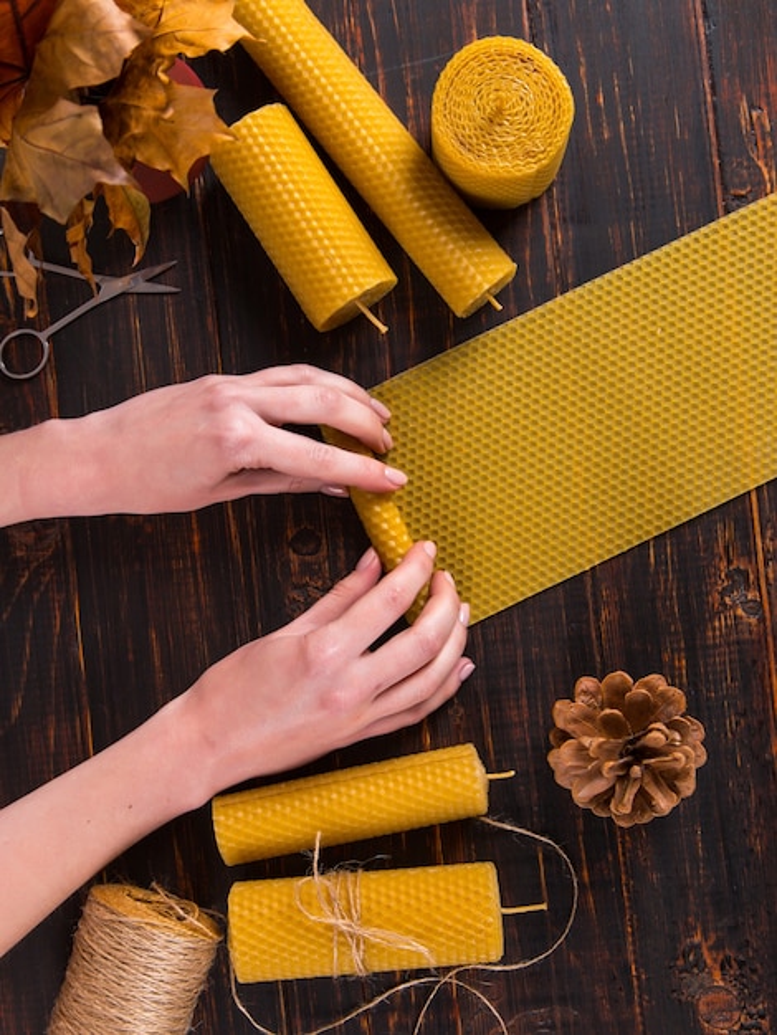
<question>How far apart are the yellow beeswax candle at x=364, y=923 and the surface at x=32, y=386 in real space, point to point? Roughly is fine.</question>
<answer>around 32 cm</answer>
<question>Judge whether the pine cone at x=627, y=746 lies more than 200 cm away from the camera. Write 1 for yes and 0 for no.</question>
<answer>0</answer>
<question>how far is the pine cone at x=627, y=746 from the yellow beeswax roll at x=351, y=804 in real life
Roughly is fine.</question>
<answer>around 14 cm</answer>
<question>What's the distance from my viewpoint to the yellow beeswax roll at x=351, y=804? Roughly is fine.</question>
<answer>around 80 cm</answer>
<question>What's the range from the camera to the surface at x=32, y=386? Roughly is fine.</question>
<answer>around 84 cm</answer>
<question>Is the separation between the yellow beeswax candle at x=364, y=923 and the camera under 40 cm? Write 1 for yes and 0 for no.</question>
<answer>0</answer>
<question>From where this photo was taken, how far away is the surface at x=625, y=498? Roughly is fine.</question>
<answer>around 82 cm</answer>
